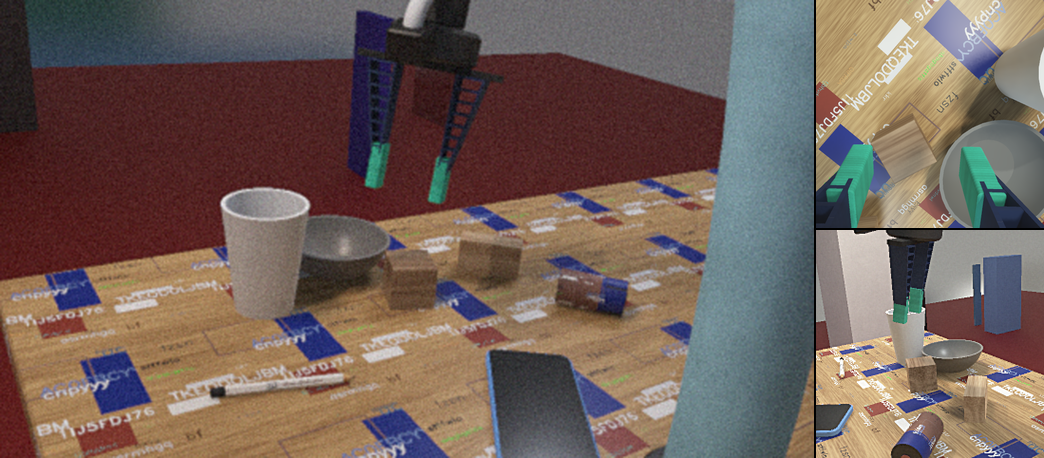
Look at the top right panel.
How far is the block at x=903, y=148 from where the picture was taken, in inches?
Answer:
7.5
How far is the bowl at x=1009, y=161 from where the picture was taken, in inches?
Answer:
9.4
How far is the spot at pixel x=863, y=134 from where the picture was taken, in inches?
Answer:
8.8
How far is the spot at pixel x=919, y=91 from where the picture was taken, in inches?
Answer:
8.8
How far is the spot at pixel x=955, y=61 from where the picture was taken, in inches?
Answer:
8.8
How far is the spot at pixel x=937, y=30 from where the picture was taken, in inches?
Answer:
8.6
